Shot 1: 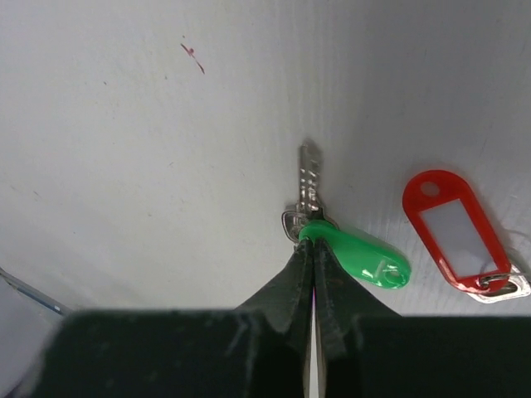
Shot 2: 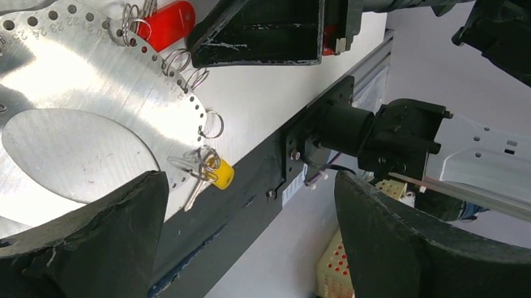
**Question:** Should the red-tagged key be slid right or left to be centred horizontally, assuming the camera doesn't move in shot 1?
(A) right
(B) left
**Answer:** (B)

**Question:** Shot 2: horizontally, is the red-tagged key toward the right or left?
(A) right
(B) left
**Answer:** (B)

